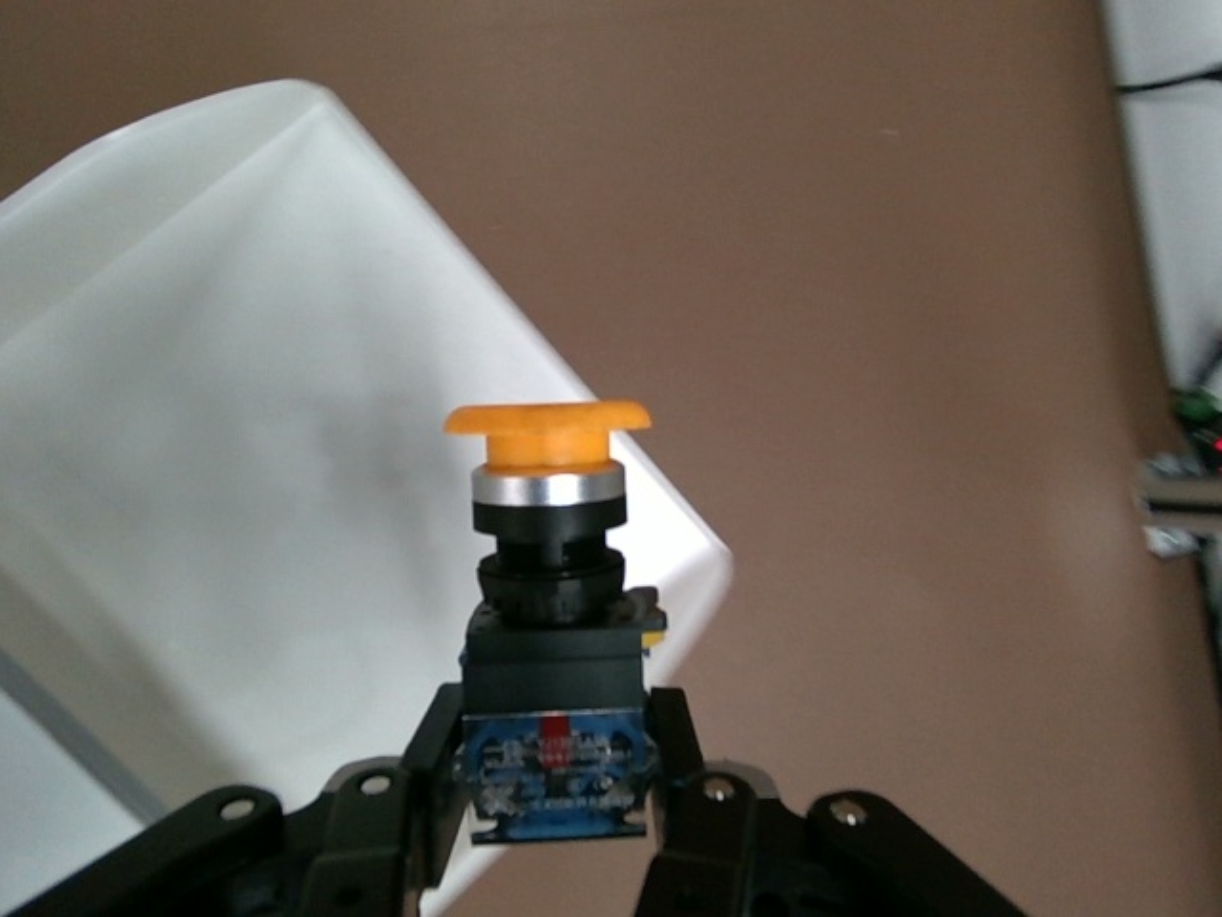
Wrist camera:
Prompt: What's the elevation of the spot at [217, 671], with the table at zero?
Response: ~0.204 m

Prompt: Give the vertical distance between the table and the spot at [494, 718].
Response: ~0.390 m

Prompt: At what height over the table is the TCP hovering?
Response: ~0.356 m

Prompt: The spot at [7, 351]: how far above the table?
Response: ~0.211 m

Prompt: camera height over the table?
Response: ~0.520 m

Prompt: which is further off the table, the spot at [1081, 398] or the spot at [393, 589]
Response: The spot at [393, 589]

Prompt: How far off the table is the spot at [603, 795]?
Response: ~0.391 m

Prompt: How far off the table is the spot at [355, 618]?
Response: ~0.206 m

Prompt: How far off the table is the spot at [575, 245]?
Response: ~0.000 m

